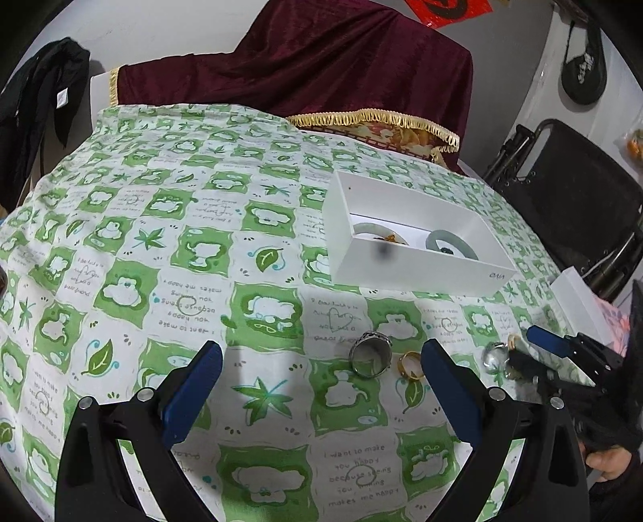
- camera range to the green-and-white printed tablecloth located at (x=120, y=249) (cm): 13.8
- farthest of the spot at pixel (x=344, y=221) and the spot at pixel (x=255, y=325): spot at pixel (x=344, y=221)
- the spot at pixel (x=151, y=157) vs the spot at pixel (x=349, y=298) nearer camera: spot at pixel (x=349, y=298)
- depth gap the spot at pixel (x=243, y=323) vs the spot at pixel (x=314, y=434) (cm): 3.0
- Distance (the green-and-white printed tablecloth located at (x=120, y=249), the spot at pixel (x=151, y=157)) (cm): 17.3
- the spot at pixel (x=243, y=323) to the white box located at (x=418, y=269) straight line (cm): 12.7
